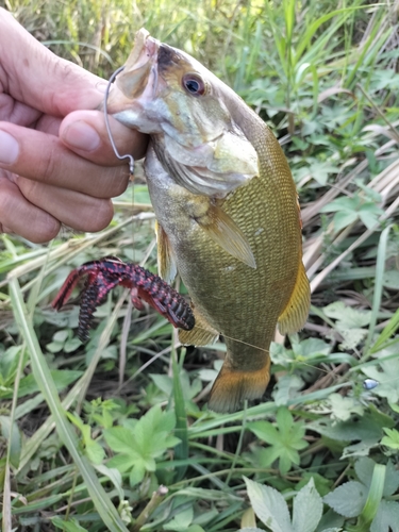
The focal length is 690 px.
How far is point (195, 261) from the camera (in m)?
0.43
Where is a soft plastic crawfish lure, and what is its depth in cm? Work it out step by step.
Pixel: (130, 280)
Edges: (64, 283), (188, 303)
Size in the image = √((188 - 64)² + (303 - 283)²) = 126 px
Physical size ≈ 7.0 cm
Distance from the camera = focal length · physical size / size in the image = 690 · 7.0 / 126 = 38.3 cm
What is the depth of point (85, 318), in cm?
37.4
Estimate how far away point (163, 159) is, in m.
0.40
